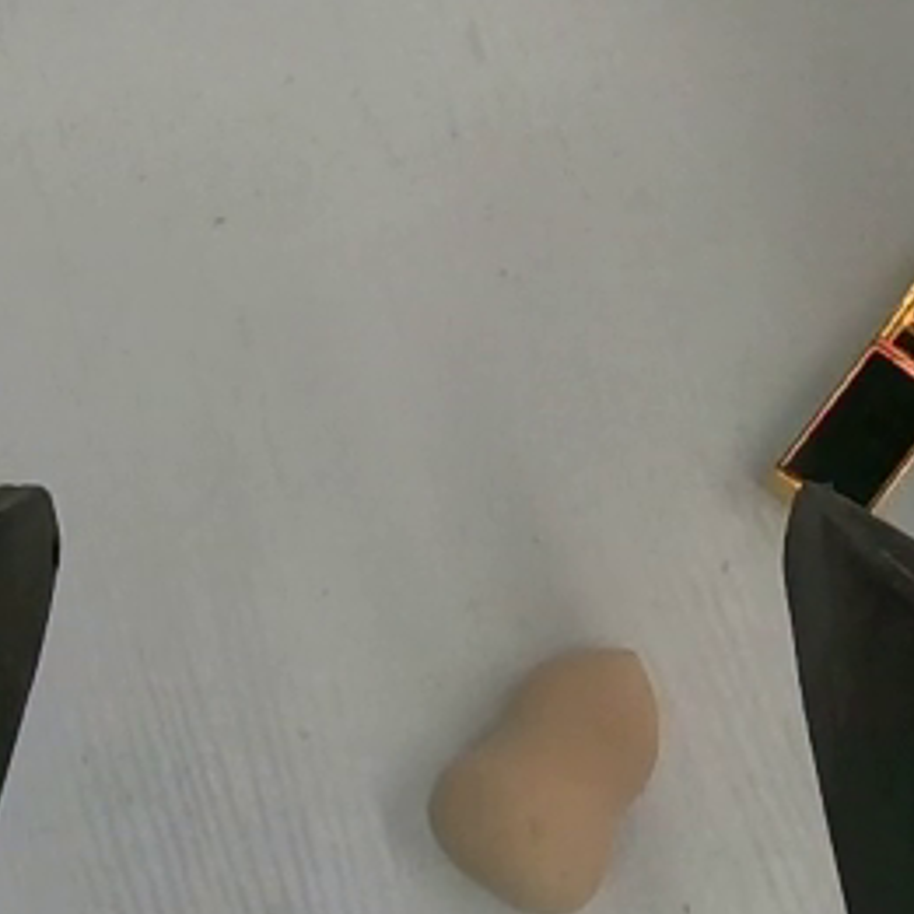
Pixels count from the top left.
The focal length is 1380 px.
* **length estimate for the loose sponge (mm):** 54
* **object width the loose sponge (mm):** 35
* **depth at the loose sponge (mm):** 271
